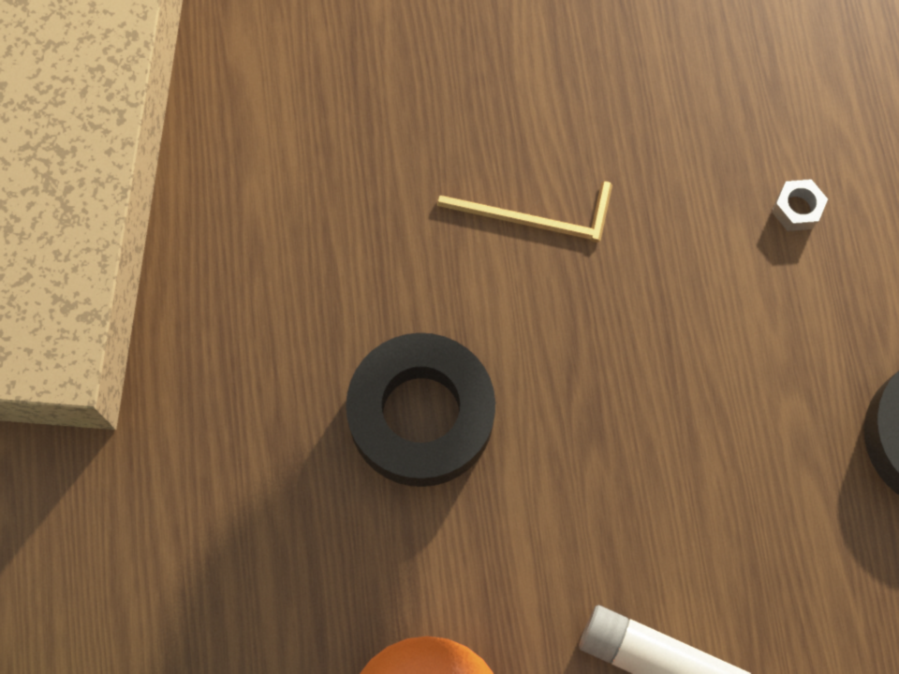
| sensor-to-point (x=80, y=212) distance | 56.2 centimeters |
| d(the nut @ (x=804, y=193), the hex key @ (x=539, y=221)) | 11.7 centimeters |
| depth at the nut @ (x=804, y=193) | 60.3 centimeters |
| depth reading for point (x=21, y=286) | 55.2 centimeters |
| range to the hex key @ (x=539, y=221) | 59.8 centimeters |
